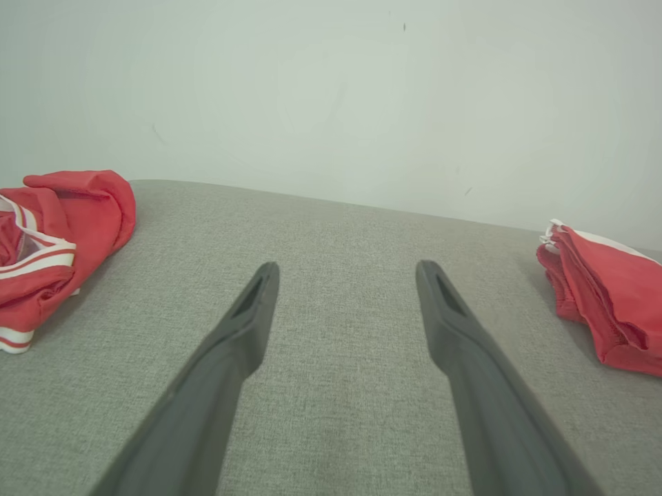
Guess how far the spot at (169, 24) is from the lens.
Answer: 53.8 cm.
Which of the spot at (195, 274) and the spot at (90, 357) is the camera farther from?
Answer: The spot at (195, 274).
Can you tell how far the spot at (547, 246) is from the camera?
Answer: 32.3 cm.
If I'm looking through this camera, how far away is the spot at (265, 127)?
Answer: 60.2 cm.
Find the distance between the spot at (492, 115) and the camera.
Answer: 57.8 cm.
